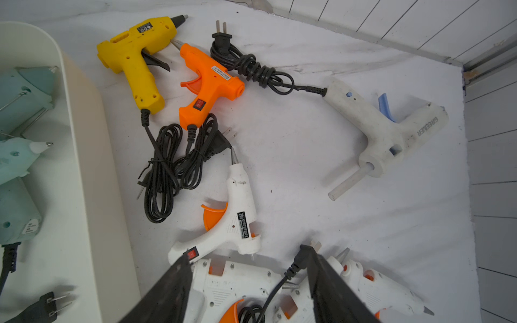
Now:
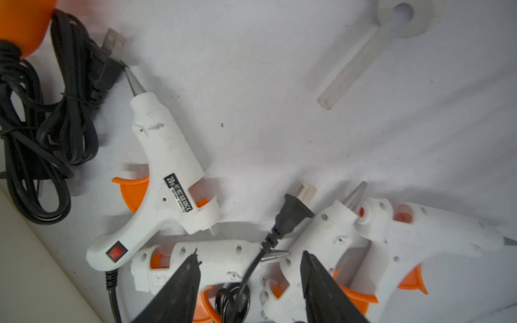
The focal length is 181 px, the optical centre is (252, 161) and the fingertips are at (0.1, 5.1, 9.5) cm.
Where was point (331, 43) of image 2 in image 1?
[336, 166]
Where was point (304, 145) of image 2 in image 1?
[315, 216]
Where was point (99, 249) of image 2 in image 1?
[180, 249]
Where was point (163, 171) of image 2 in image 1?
[238, 208]
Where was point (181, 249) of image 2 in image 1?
[231, 265]
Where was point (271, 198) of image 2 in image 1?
[290, 246]
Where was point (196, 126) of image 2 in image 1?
[257, 187]
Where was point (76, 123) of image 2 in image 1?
[198, 167]
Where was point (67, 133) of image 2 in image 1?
[192, 171]
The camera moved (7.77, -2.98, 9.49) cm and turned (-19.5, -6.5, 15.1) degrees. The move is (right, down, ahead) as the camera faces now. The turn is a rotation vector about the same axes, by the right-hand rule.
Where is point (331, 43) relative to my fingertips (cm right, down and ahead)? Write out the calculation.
Same point in image 1: (336, 166)
Lens distortion: small, but non-square pixels can throw off triangulation
Estimated depth ≈ 13.7 cm
Right of the camera ≈ 6.0 cm
Down from the camera ≈ -8.3 cm
Offset = (right, down, depth) − fingertips = (6.0, -8.3, 13.7) − (0.1, 5.1, 9.5) = (5.9, -13.4, 4.2) cm
Would closing now pinch that exact spot? no
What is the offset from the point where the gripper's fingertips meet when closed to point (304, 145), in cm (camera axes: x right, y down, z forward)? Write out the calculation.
Same point in image 1: (315, 216)
Lens distortion: small
Without the rotation = (315, 216) rotated by (19.5, 6.5, -15.1) degrees = (341, 133)
Parallax in x = 341 − 304 = 37 px
Pixels from centre = 341 − 252 = 89 px
Depth = (focal length × move right − pixels from centre × move ahead) ÷ parallax = (181 × 7.77 − 89 × 9.49) ÷ 37 = (1406.37 − 844.61) ÷ 37 = 561.76 ÷ 37 = 15.2 cm
Right of the camera = (x − centre x) × depth ÷ focal length = (304 − 252) × 15.2 ÷ 181 = 4.4 cm
Down from the camera = (y − centre y) × depth ÷ focal length = (145 − 161) × 15.2 ÷ 181 = -1.3 cm
Offset = (right, down, depth) − fingertips = (4.4, -1.3, 15.2) − (0.1, 5.1, 9.5) = (4.3, -6.4, 5.7) cm
Would closing now pinch that exact spot? no
